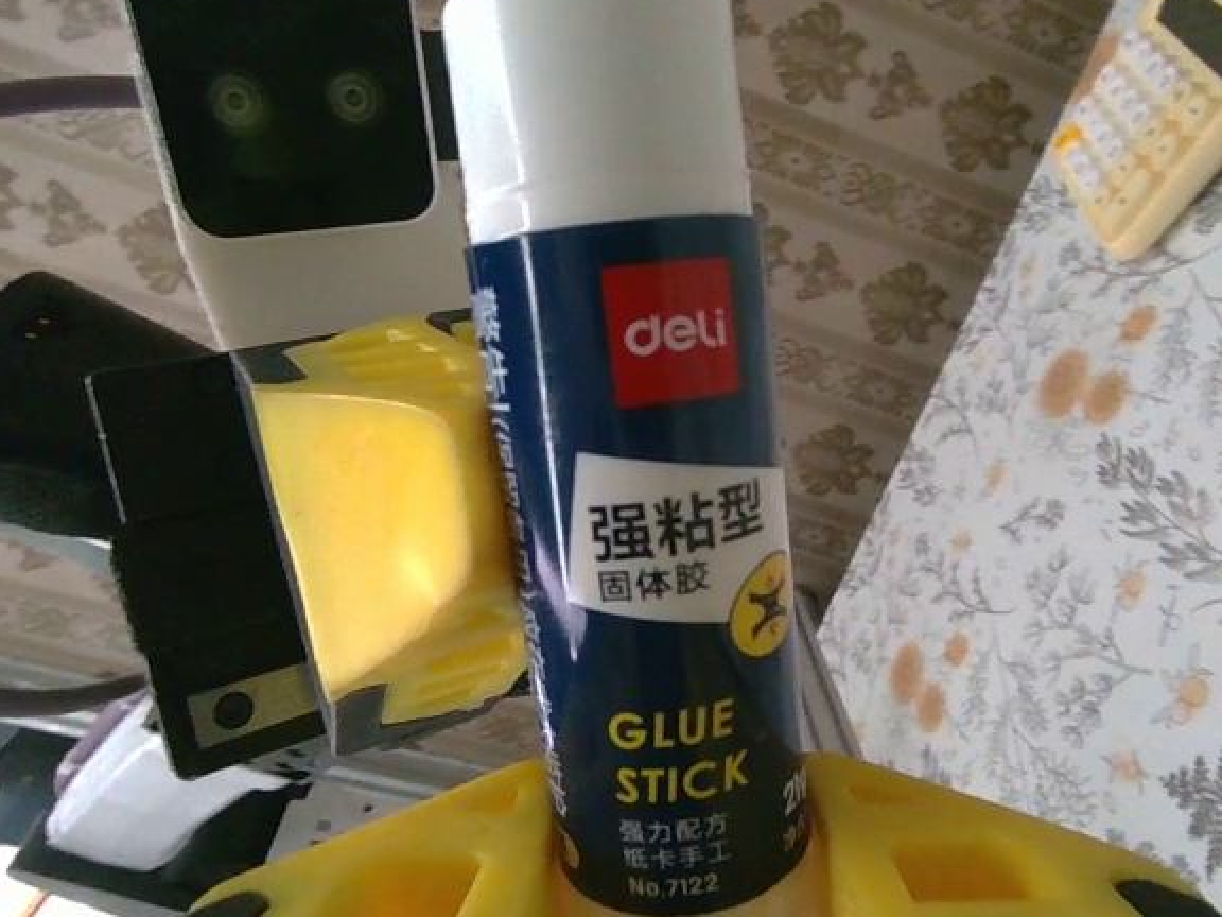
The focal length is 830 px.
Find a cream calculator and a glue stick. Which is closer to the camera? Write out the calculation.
Cream calculator: pixel (1218, 41), depth: about 37.9 cm
Glue stick: pixel (620, 319), depth: about 6.1 cm
Compare the depths: 6.1 < 37.9
Answer: glue stick
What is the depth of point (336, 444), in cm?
8.0
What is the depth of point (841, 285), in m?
0.65
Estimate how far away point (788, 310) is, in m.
0.66
